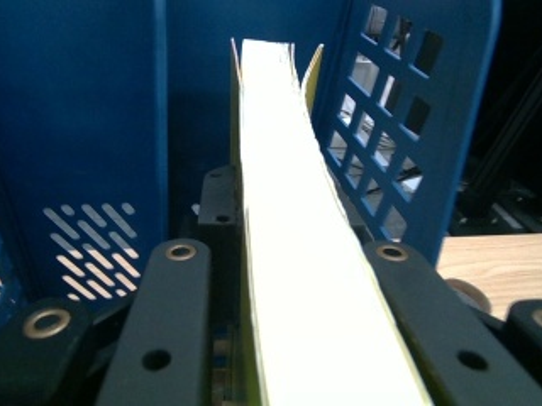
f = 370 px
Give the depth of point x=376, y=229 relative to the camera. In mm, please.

~140 millimeters.

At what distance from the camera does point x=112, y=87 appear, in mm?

~161 millimeters.

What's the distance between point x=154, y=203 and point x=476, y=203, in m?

~1.552 meters.

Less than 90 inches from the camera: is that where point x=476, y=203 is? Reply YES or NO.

YES.

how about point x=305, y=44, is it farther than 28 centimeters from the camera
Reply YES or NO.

NO.

